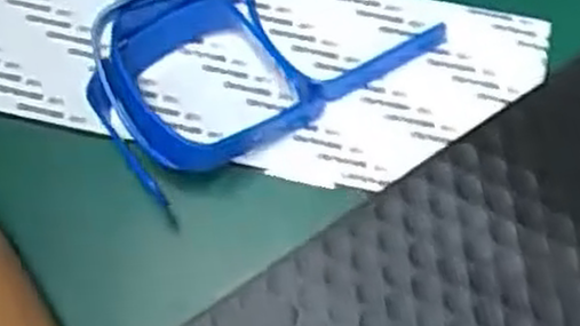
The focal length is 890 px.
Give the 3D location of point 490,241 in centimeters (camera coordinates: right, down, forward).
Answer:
(8.4, 3.3, 37.1)

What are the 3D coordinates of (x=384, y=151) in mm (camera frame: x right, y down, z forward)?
(41, -5, 387)

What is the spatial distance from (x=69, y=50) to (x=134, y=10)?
0.048 metres

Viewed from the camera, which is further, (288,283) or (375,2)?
(375,2)

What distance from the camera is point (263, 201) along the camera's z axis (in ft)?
1.261

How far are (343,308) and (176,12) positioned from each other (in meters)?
0.148

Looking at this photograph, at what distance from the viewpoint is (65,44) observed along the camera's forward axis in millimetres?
411

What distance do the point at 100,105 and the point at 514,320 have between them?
0.193 metres

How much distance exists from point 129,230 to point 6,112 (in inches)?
3.16

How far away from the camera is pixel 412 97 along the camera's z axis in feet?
1.294

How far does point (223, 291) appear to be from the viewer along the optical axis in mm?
373

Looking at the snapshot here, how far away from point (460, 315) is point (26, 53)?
0.225 metres

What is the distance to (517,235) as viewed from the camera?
37.2 centimetres

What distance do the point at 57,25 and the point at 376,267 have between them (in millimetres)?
184

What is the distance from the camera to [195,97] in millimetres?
401

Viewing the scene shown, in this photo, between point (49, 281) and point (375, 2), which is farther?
point (375, 2)

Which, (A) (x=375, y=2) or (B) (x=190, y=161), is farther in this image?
(A) (x=375, y=2)

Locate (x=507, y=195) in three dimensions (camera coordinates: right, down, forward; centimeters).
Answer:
(9.3, 1.4, 37.8)

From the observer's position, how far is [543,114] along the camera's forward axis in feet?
1.292

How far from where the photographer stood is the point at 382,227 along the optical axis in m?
0.375

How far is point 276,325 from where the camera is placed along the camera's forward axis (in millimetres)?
368
